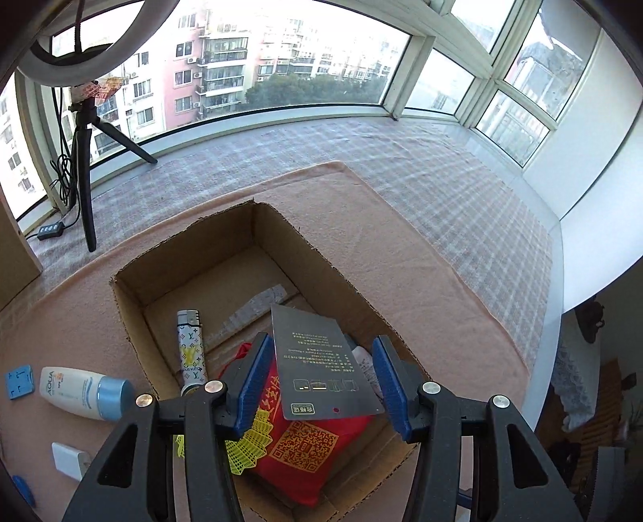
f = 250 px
How far does the patterned lighter at (x=191, y=349) lie from the point of view of this shot?
Answer:
184 mm
Estimate depth: the pink mat at (x=422, y=305).
Answer:
293 mm
Measure how much further back the surface at (x=277, y=175) is relative to the red pouch at (x=309, y=449).
Answer:
229 mm
